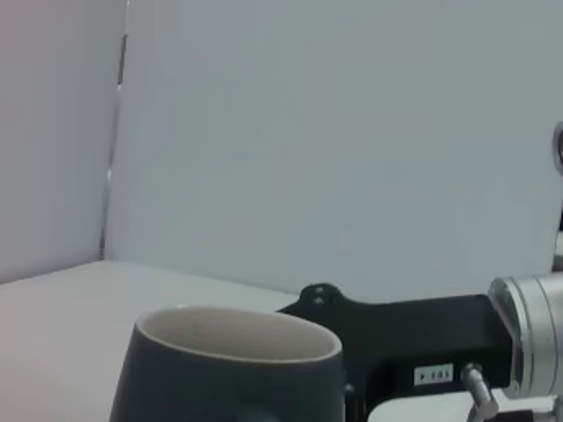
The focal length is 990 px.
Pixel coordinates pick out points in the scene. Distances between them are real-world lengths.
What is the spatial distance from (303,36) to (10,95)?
0.872 feet

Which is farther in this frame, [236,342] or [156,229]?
[156,229]

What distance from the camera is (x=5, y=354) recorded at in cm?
66.6

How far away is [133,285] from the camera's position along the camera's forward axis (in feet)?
2.970

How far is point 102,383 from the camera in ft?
2.073

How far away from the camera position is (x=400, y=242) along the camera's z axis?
90.8 centimetres

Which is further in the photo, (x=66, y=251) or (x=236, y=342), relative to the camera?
(x=66, y=251)

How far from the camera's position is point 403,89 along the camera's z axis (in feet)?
2.918

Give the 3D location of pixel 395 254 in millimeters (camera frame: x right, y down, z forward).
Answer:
(104, 40, 911)

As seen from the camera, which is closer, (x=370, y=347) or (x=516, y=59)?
(x=370, y=347)

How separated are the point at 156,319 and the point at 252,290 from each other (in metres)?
0.510

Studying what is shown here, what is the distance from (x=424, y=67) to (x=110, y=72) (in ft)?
0.970

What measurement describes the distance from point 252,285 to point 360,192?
0.462 feet

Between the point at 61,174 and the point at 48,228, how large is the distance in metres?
0.049

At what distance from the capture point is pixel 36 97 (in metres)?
0.841

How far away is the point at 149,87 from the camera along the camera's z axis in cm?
96.5

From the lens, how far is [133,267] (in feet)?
3.207

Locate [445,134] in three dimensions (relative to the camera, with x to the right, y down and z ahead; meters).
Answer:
(0.146, -0.068, 0.883)

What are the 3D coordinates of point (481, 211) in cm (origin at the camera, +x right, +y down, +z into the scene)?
(17.9, 0.1, 88.2)

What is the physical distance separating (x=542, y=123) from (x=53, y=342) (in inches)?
17.62

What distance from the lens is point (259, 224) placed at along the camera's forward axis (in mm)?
948
